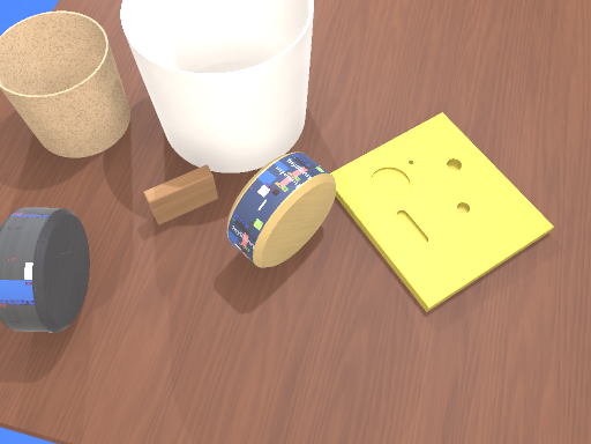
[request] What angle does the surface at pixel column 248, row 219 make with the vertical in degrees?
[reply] 42
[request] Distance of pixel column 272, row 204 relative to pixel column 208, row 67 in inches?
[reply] 8.8
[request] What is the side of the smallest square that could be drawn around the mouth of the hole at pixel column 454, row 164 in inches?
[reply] 0.5
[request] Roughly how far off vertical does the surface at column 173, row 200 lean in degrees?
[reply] 0
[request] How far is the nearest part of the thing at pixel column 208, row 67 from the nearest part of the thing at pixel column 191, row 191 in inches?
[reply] 0.6
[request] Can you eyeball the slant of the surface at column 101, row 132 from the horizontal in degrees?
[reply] 87
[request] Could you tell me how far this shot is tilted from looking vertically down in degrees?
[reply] 29
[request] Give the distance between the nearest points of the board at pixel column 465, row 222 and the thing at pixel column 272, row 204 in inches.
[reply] 0.8
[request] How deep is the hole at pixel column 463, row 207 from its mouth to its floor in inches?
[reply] 0.2
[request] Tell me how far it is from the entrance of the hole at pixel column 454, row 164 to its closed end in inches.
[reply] 0.3
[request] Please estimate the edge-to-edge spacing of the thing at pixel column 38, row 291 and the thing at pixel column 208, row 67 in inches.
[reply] 4.0
